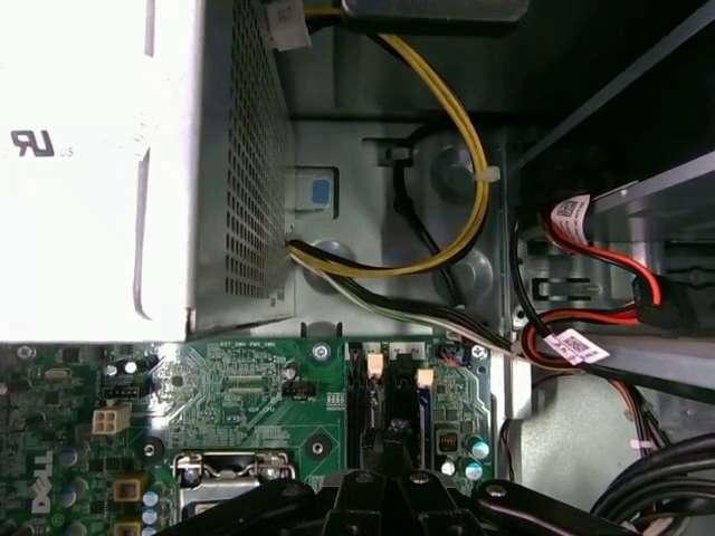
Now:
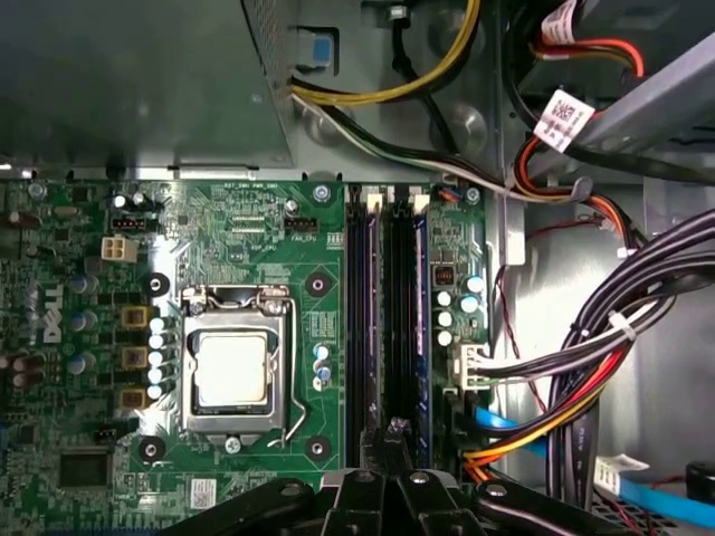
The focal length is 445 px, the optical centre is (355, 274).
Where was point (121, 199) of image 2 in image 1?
[113, 368]
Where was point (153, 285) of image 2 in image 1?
[147, 450]
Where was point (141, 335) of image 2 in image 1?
[134, 504]
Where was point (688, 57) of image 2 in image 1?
[713, 367]
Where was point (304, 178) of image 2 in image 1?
[303, 332]
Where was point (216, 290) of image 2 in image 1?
[212, 458]
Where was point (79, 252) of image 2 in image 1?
[70, 416]
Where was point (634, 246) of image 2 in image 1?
[647, 436]
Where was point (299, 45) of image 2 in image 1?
[298, 187]
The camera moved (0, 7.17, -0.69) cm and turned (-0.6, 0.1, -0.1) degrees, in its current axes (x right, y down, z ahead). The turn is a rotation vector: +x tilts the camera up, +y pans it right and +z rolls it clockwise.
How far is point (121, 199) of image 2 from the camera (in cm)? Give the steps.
Same point in image 1: (113, 368)
Lens distortion: small
Without the rotation = (113, 368) rotated by (0.6, -0.1, 0.1) degrees = (112, 363)
Parallax in y = 363 - 199 = 164 px
Pixels from centre = 363 - 274 = 89 px
Depth = (focal length * move down - pixels from centre * move ahead) / parallax = (445 * 7.17 - 89 * (-0.69)) / 164 = (3190.65 - (-61.41)) / 164 = 3252.06 / 164 = 19.8 cm
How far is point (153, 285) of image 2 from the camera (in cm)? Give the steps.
Same point in image 1: (147, 450)
Lens distortion: small
Without the rotation = (147, 450) rotated by (0.6, -0.1, 0.1) degrees = (147, 444)
Parallax in y = 444 - 285 = 159 px
Pixels from centre = 444 - 274 = 170 px
Depth = (focal length * move down - pixels from centre * move ahead) / parallax = (445 * 7.17 - 170 * (-0.69)) / 159 = (3190.65 - (-117.3)) / 159 = 3307.95 / 159 = 20.8 cm
